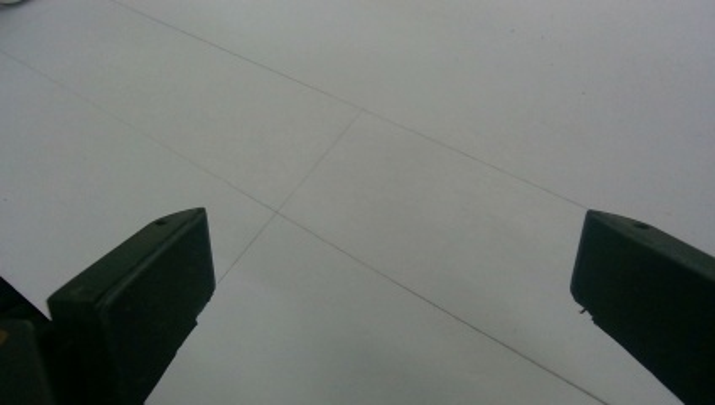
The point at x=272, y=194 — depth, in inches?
8.6in

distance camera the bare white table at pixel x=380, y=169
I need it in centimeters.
22.4cm

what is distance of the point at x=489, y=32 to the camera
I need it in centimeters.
28.5cm

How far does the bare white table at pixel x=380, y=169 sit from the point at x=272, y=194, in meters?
0.066m

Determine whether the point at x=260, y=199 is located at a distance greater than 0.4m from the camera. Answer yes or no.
no

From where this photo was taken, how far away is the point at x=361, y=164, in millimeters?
226mm

